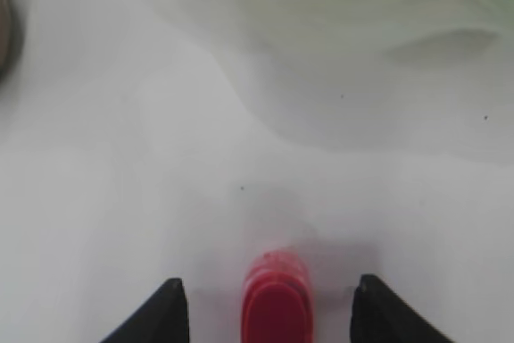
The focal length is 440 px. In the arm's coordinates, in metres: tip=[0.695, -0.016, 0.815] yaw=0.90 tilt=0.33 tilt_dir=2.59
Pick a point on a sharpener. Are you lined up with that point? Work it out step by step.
Sharpener: pixel (277, 335)
Going straight down, the gripper lands at: (266, 289)
Gap right in the image: about 0.003 m
Gap up in the image: about -0.009 m
Image right, in the arm's axes = (cos(yaw), sin(yaw)) = (cos(0.90), sin(0.90)) = (0.622, 0.783)
Image up, in the arm's axes = (-sin(yaw), cos(yaw)) = (-0.783, 0.622)
Move = gap right * image right + gap up * image up = 0.003 * (0.622, 0.783) + (-0.009) * (-0.783, 0.622) = (0.009, -0.003) m
Goal = tip + move = (0.695, -0.016) + (0.009, -0.003) = (0.704, -0.019) m
Length of the move = sqrt(0.009^2 + (-0.003)^2) = 0.009 m
Lined up (within 0.02 m)? 0.009 < 0.02, so yes
